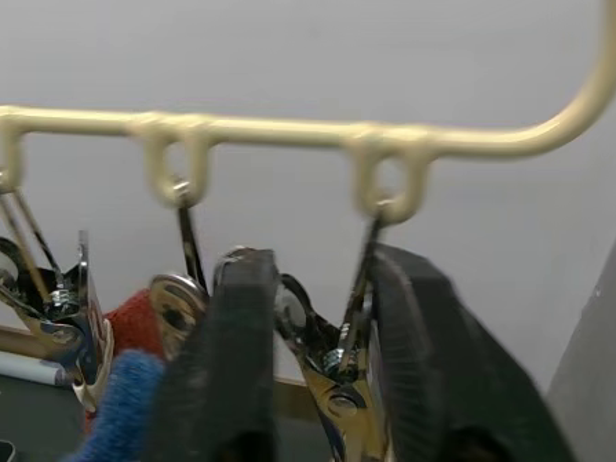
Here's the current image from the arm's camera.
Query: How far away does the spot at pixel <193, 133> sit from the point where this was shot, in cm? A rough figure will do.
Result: The camera sees the spot at pixel <193, 133> at a depth of 12 cm.
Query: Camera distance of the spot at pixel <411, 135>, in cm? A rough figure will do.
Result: Seen from the camera, the spot at pixel <411, 135> lies at a depth of 11 cm.
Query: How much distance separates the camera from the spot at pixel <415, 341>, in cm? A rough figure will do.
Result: Measured from the camera, the spot at pixel <415, 341> is 8 cm away.
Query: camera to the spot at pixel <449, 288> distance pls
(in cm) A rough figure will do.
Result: The camera's distance to the spot at pixel <449, 288> comes out to 8 cm.
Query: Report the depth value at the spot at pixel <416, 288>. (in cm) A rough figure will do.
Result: Along the camera's viewing axis, the spot at pixel <416, 288> is 8 cm out.
